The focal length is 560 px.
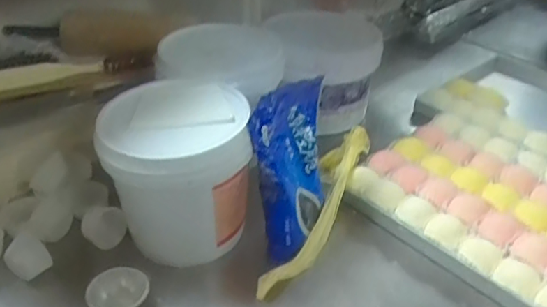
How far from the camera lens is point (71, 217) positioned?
0.757 meters

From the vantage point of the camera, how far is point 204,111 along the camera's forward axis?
0.689 metres

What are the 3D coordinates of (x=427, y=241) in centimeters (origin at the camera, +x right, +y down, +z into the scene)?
(20.7, 11.9, 74.9)

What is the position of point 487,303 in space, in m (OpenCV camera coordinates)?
(0.269, 0.189, 0.698)

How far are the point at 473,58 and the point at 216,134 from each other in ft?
1.936

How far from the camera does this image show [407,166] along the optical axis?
869 millimetres

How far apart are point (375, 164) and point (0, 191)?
0.556 metres

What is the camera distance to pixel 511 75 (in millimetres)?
1088

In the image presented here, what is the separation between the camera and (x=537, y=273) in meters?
0.686

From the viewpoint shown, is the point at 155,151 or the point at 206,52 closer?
the point at 155,151

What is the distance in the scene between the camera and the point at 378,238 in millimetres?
765

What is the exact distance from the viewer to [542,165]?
0.846 m

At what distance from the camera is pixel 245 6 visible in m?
0.910

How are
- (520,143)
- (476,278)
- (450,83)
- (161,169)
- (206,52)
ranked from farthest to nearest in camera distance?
1. (450,83)
2. (520,143)
3. (206,52)
4. (476,278)
5. (161,169)

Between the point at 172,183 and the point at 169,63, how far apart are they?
227 millimetres

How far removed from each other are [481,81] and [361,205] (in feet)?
1.552

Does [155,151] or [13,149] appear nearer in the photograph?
[155,151]

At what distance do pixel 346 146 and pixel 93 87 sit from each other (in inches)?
16.36

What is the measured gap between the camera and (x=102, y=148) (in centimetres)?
64.4

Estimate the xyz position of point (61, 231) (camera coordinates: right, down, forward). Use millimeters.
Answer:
(-286, 105, 750)

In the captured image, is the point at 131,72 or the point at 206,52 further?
the point at 131,72

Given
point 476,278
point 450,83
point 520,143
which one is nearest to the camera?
point 476,278

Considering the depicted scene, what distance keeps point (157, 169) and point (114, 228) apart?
171 mm
